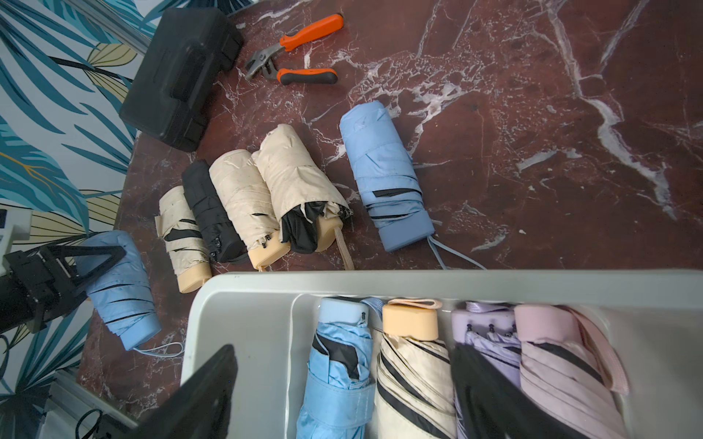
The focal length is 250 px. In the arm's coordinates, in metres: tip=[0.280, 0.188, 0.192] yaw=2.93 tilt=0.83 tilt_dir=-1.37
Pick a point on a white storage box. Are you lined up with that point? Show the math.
White storage box: at (255, 311)
Where the gripper would land if lowered straight down: (410, 321)
Offset right in the image ~ -0.127 m
Offset up in the image ~ 0.006 m
Image right, in the arm's axes = (cos(yaw), sin(yaw)) = (cos(2.93), sin(2.93)) = (-0.978, 0.210)
Image up, in the arm's axes = (-sin(yaw), cos(yaw)) = (-0.210, -0.978)
Move = offset right * image right + offset up * image up = -0.127 * (-0.978, 0.210) + 0.006 * (-0.210, -0.978) = (0.123, -0.033) m
Goal = tip + move = (0.280, 0.188) + (0.123, -0.033) = (0.403, 0.155) m
Distance to move = sqrt(0.123**2 + (-0.033)**2) = 0.127 m
Lined up (within 0.02 m)? 0.127 >= 0.02, so no
